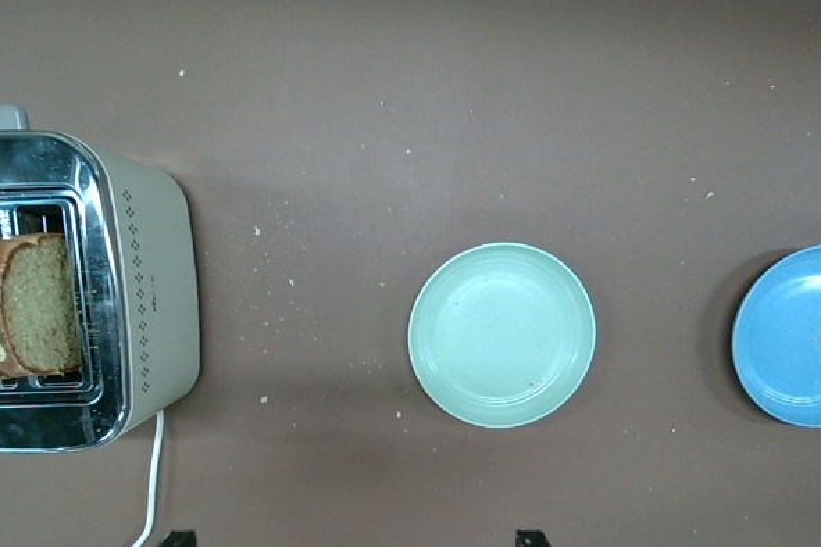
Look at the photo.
In this photo, the way the toaster at (15, 179) must go, left or right, to reach the pale green plate at (503, 317) is right.
toward the toaster at (15, 179), the camera-relative depth direction for the pale green plate at (503, 317): closer
The vertical direction in the picture that takes the toaster at (15, 179) to the pale green plate at (503, 317) is down.
